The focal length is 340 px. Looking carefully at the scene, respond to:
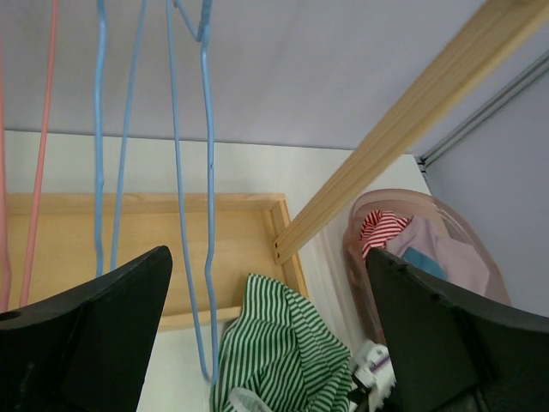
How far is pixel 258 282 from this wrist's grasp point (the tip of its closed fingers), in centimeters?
46.8

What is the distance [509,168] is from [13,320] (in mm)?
1018

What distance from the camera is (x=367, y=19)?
56.8 cm

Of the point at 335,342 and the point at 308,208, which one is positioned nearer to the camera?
the point at 308,208

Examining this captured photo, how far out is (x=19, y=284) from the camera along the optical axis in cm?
51.1

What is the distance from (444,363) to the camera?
3.22 inches

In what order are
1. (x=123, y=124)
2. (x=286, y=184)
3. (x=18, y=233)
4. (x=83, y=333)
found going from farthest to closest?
(x=286, y=184) → (x=123, y=124) → (x=18, y=233) → (x=83, y=333)

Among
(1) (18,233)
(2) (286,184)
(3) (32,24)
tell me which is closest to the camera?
(3) (32,24)

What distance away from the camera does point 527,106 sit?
0.80m

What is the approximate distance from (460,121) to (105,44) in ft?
2.92

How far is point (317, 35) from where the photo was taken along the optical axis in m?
0.57

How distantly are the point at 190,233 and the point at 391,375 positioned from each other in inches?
16.63

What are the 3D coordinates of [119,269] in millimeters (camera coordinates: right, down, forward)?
(-50, 19, 106)

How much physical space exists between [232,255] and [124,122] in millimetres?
337

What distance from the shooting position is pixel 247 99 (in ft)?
2.24

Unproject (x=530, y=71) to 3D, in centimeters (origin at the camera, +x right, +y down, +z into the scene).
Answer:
(60.0, -32.4, 77.9)

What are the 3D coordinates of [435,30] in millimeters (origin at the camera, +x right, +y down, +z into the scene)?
(300, -336, 622)

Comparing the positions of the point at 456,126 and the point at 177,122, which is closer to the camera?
the point at 177,122

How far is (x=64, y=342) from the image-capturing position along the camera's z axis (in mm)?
71

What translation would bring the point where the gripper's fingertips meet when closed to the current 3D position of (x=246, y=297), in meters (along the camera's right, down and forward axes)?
(-0.049, 0.134, 0.431)

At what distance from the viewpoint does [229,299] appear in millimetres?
614

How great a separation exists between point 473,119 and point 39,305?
1.06 metres

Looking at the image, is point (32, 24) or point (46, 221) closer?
point (32, 24)

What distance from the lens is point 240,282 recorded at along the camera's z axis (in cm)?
63.6

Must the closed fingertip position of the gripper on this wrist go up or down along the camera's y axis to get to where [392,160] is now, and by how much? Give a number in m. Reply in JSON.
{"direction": "up", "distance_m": 0.075}

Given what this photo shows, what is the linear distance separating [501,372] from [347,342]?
65.1 cm

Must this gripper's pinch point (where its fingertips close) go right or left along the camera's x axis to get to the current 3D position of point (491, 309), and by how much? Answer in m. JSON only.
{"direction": "right", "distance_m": 0.053}
